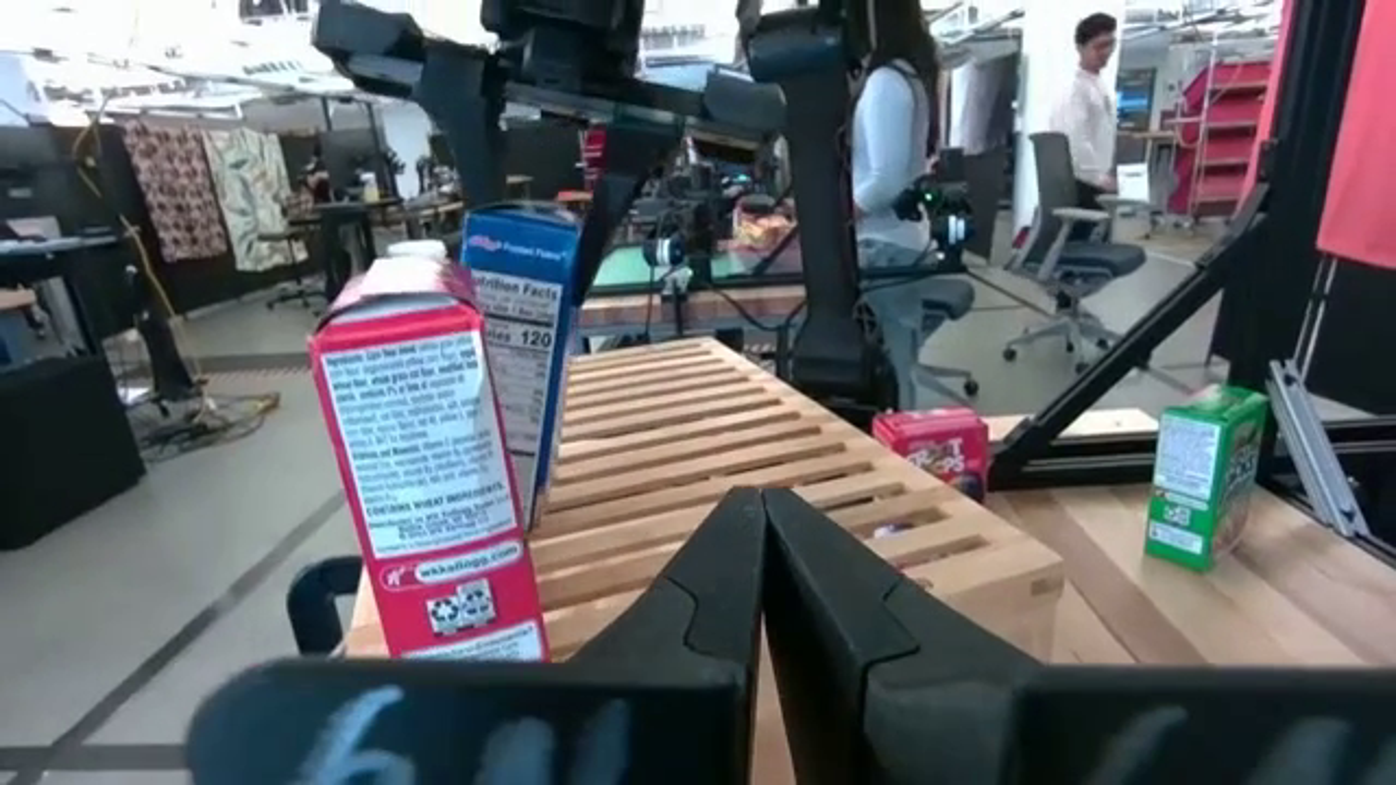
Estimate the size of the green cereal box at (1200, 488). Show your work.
Real size ≈ 13.3 cm
Edge pixels: (1186, 565), (1219, 387)
Size in pixels = √((1219 − 1186)² + (565 − 387)²) = 181 px
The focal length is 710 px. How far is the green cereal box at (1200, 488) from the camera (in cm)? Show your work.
Depth = focal length × real size ÷ size in pixels = 710 × 13.3 ÷ 181 = 52.2 cm
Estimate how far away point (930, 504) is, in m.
0.305
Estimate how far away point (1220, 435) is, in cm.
47.9
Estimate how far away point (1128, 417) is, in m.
0.751
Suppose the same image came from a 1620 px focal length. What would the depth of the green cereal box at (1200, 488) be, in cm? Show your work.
Depth = focal length × real size ÷ size in pixels = 1620 × 13.3 ÷ 181 = 119.0 cm
